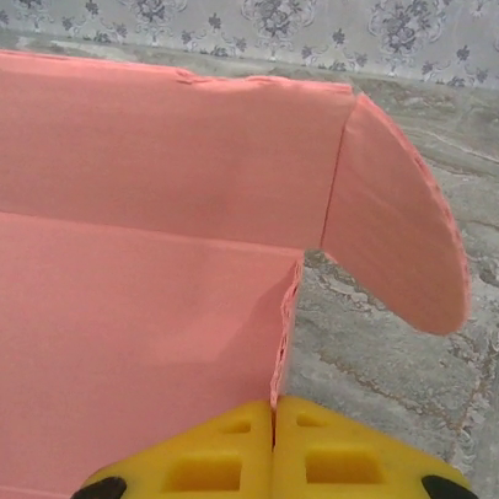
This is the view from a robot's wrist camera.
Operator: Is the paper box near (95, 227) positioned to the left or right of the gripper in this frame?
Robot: Left.
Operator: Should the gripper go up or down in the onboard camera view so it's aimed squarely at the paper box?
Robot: Up.
